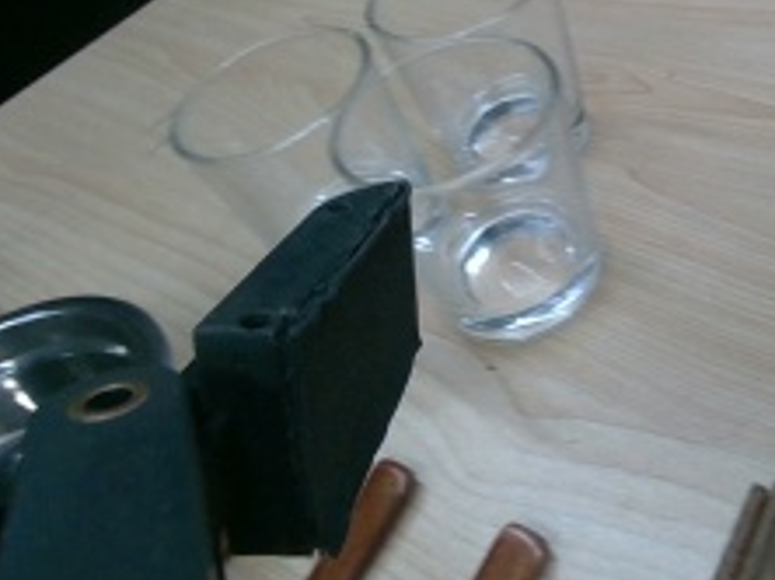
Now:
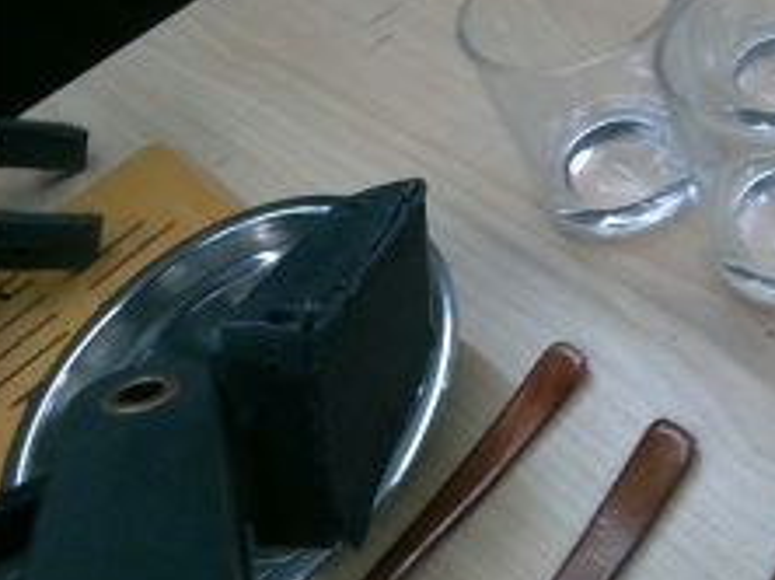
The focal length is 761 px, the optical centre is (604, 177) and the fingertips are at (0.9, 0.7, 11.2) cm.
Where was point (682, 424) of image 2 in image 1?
[403, 461]
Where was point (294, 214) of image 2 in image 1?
[38, 320]
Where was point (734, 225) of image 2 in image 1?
[462, 273]
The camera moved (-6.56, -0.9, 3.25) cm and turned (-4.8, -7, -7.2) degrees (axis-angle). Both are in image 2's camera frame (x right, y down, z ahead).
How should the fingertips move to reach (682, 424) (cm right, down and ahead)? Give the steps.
In image 1: (403, 461)
Lens distortion: small
Corrected for the turn = (403, 461) rotated by (4.8, 7, 7.2) degrees = (475, 364)
Disparity in x = 475 - 682 = -207 px
Pixels from centre = 475 - 604 = -129 px
Depth = (focal length * move right - pixels from centre * move ahead) / disparity = (761 * (-6.56) - (-129) * 3.25) / (-207) = (-4992.16 - (-419.25)) / (-207) = -4572.91 / (-207) = 22.1 cm
Right of the camera = (x - centre x) * depth / focal length = (682 - 604) * 22.1 / 761 = 2.3 cm
Down from the camera = (y - centre y) * depth / focal length = (424 - 177) * 22.1 / 761 = 7.2 cm
From the fingertips = (right, down, depth) - fingertips = (2.3, 7.2, 22.1) - (0.9, 0.7, 11.2) = (1.4, 6.5, 10.9) cm
Would closing now pinch that exact spot? no
